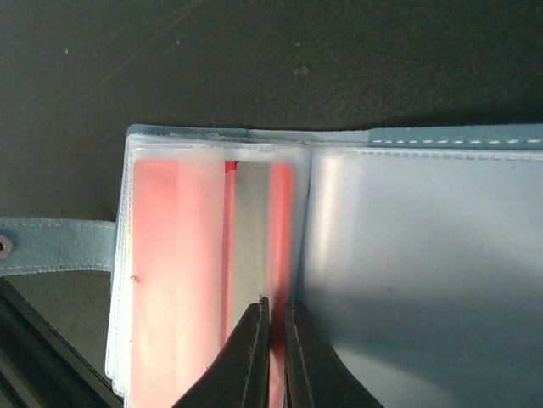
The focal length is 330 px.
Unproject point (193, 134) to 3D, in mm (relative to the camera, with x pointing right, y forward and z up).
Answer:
(-27, 120, 25)

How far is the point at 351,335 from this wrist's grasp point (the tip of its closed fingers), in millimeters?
21

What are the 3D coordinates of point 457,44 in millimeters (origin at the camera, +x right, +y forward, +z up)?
(46, 79, 39)

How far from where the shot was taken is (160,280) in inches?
4.43

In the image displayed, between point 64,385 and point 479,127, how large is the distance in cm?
21.5

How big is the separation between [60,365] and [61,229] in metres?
0.095

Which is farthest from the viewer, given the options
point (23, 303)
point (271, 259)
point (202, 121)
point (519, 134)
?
point (23, 303)

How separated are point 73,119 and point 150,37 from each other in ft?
0.200

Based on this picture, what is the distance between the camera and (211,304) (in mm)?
105

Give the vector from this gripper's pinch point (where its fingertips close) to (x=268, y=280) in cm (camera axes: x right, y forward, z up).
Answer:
(-0.3, 0.0, 1.1)

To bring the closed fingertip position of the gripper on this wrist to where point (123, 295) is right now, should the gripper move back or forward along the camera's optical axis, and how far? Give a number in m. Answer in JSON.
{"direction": "forward", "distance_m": 0.023}

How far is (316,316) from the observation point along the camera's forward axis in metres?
0.092

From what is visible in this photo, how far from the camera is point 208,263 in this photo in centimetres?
10.5

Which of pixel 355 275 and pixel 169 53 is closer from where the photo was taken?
pixel 355 275

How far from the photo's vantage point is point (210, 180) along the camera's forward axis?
4.06 inches

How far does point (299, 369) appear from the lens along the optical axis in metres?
0.062

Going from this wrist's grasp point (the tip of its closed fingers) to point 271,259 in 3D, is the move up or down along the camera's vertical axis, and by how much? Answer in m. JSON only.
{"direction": "up", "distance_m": 0.018}

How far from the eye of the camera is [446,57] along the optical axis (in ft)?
0.264

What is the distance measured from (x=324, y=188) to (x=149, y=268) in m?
0.066

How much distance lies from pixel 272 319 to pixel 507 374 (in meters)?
0.055

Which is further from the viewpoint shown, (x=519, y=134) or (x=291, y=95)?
(x=291, y=95)

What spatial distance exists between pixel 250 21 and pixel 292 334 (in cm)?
9.6

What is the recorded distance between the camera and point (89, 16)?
0.154 m

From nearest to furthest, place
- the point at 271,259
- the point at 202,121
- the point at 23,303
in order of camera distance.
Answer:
the point at 271,259 < the point at 202,121 < the point at 23,303

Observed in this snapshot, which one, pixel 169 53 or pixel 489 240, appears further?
pixel 169 53

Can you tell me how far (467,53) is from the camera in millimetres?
78

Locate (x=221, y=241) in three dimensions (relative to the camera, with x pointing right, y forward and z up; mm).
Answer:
(-15, 103, -11)
